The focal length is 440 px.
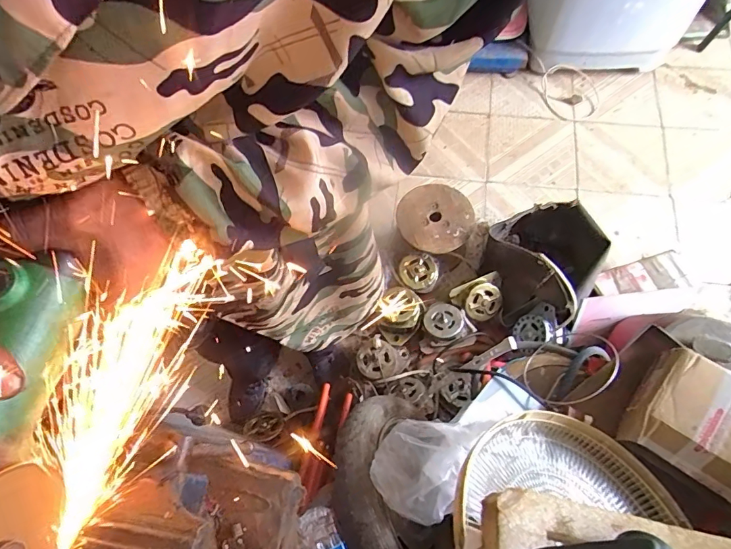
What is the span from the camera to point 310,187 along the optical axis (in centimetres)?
31.9

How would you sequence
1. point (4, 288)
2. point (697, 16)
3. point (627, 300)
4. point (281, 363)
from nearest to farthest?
point (4, 288), point (627, 300), point (281, 363), point (697, 16)

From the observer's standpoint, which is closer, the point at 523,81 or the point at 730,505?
the point at 730,505

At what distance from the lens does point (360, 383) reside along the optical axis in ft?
3.87

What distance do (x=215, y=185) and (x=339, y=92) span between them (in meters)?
0.11

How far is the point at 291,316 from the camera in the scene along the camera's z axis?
2.133 feet

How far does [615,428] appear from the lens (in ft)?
2.72

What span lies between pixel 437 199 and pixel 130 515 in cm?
121.1

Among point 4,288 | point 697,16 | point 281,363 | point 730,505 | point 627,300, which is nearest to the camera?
point 4,288

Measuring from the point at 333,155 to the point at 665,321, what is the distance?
102.3cm

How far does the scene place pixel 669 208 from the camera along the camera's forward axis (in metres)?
1.41

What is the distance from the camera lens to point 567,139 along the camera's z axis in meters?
1.60

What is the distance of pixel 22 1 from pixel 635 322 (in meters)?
1.25

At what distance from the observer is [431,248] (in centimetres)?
130.2

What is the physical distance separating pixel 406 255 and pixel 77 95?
1.19 m

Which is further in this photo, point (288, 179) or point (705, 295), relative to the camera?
point (705, 295)

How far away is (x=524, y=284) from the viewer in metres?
1.24

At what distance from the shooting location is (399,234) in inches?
55.10

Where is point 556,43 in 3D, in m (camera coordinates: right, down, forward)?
(0.746, -0.898, 1.746)

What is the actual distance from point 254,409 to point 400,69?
1158 millimetres

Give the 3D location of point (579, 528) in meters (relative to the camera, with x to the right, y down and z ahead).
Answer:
(0.250, 0.297, 0.514)

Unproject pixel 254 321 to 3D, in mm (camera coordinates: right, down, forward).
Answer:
(-149, 63, 588)
